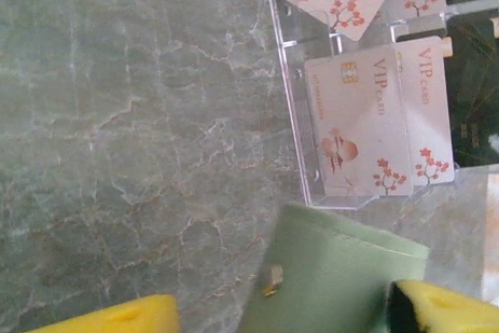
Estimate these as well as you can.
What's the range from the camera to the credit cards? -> 24.2 centimetres
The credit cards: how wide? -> 2.4 centimetres
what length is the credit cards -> 8.5 centimetres
